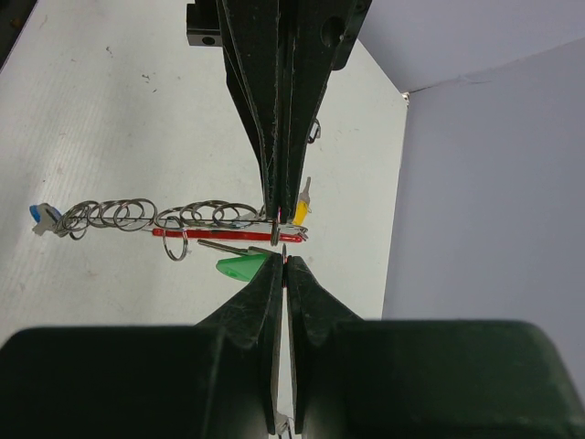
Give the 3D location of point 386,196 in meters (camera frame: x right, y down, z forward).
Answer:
(0.209, -0.048, 0.789)

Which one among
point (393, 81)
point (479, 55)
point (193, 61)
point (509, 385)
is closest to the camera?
point (509, 385)

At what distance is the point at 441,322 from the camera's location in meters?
0.03

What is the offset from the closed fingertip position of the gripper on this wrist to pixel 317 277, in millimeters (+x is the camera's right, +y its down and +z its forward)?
(48, 79, 448)

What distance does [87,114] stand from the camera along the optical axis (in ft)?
1.14

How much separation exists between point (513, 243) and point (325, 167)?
0.36m

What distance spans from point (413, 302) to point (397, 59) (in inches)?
21.73

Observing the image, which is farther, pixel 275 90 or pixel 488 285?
pixel 488 285

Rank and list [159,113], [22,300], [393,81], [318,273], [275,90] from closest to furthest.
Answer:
[275,90] → [22,300] → [159,113] → [318,273] → [393,81]

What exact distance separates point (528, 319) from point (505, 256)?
114 mm

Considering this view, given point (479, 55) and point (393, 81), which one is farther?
point (393, 81)

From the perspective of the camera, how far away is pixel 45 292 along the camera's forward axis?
31.2 cm

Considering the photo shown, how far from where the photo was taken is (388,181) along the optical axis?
2.638 ft

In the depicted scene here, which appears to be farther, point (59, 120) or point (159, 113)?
point (159, 113)

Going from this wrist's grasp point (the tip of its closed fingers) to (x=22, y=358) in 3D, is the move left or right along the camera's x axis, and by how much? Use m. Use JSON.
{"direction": "left", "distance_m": 0.021}

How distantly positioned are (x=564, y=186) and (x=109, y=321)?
2.384ft

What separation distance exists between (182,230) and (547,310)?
2.056 ft

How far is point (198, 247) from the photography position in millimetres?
432

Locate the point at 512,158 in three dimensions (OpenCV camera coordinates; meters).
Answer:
(0.433, -0.116, 0.696)

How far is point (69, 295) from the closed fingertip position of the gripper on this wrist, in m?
0.27

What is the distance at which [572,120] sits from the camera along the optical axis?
0.65 m

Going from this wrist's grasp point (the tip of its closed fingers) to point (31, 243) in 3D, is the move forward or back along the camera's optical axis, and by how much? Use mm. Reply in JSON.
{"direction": "forward", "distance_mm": 157}

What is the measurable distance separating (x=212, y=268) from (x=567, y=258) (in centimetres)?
56.5

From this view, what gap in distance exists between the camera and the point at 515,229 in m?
0.65

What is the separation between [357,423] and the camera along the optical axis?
31mm

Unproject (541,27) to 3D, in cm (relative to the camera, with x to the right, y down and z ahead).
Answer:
(48.1, -36.4, 68.2)

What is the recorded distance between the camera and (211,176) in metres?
0.45
